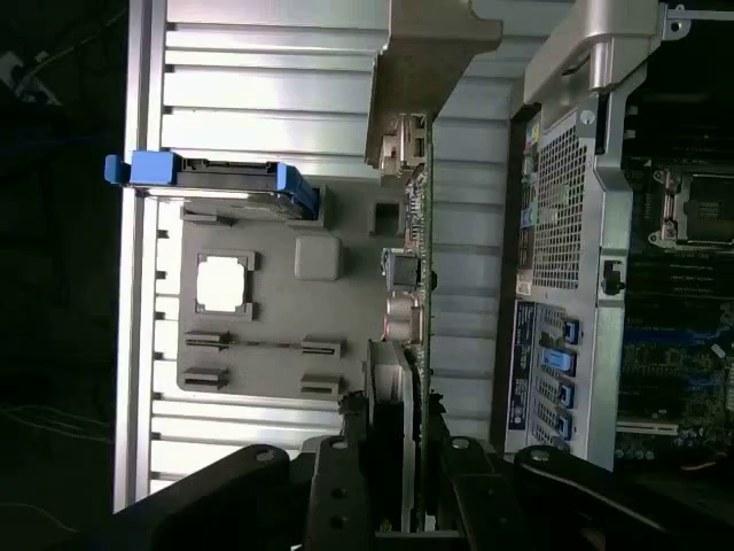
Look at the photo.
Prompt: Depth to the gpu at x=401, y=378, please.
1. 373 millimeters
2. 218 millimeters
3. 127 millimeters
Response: 3

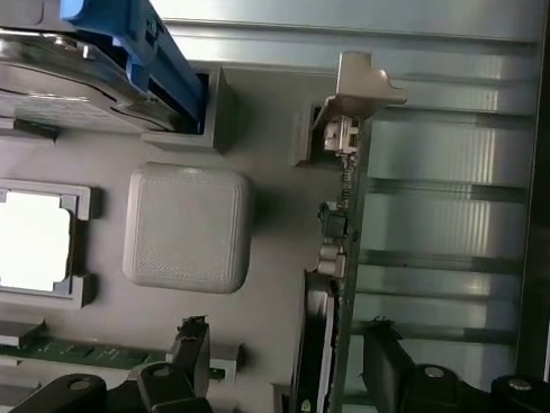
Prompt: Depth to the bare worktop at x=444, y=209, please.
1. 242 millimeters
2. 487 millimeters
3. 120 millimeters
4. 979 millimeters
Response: 1

